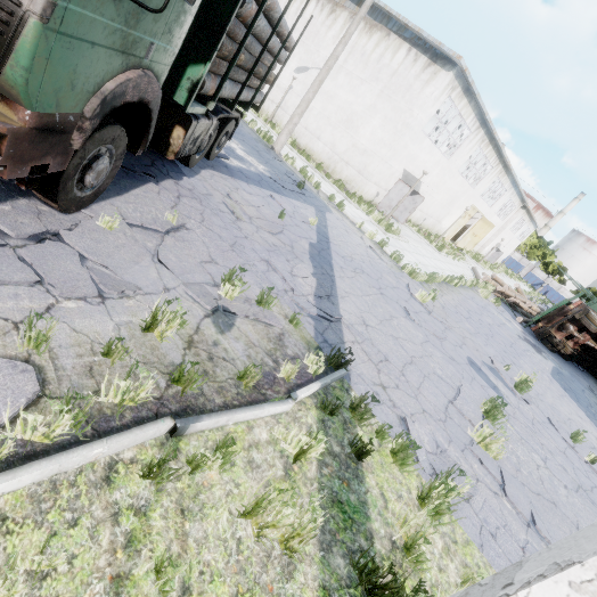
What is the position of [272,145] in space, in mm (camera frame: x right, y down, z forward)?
(-1231, -7303, 16892)

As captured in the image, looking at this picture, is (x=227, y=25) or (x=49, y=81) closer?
(x=49, y=81)

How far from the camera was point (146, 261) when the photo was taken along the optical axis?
4612mm

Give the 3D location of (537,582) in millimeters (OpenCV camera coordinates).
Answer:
(1099, 1310, 1831)

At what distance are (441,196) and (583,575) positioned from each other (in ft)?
96.7

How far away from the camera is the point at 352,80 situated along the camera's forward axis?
20.7 meters

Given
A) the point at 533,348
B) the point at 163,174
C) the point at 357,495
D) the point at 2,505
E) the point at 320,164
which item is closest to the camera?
the point at 2,505

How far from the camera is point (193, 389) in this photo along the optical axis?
3531 mm

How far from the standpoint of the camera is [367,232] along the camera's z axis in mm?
14714

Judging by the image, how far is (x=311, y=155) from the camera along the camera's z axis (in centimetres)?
2239

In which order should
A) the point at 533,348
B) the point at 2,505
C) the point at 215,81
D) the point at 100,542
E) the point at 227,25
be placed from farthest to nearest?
the point at 533,348 → the point at 215,81 → the point at 227,25 → the point at 100,542 → the point at 2,505

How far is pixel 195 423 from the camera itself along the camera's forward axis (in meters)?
3.13

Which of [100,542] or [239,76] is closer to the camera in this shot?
[100,542]

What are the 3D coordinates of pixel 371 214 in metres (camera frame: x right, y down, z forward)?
(4.04, -4.69, 20.24)

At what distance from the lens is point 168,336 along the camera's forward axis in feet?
12.1

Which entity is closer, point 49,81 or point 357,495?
point 49,81

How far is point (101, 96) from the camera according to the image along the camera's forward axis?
127 inches

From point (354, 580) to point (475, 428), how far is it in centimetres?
419

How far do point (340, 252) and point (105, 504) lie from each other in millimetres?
8911

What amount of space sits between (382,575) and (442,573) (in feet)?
3.90

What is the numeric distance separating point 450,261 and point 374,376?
22117mm

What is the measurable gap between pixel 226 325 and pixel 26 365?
7.62 feet

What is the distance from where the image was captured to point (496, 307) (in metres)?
21.7
